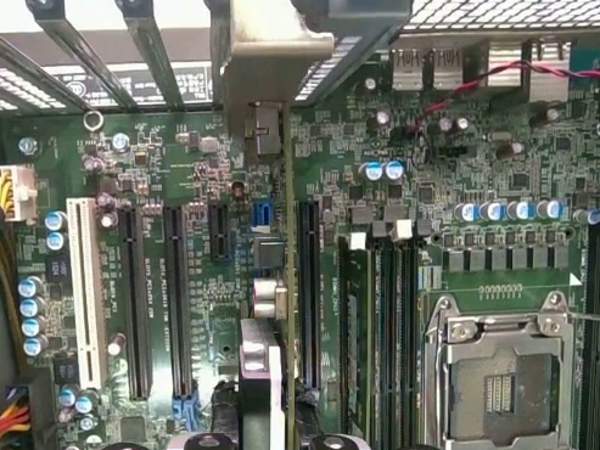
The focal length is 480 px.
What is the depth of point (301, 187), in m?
0.224
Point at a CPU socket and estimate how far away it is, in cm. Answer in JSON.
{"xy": [498, 370], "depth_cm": 23.5}
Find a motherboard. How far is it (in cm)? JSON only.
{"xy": [447, 224], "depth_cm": 22.8}
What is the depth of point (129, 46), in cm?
13.3
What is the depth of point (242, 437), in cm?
13.2
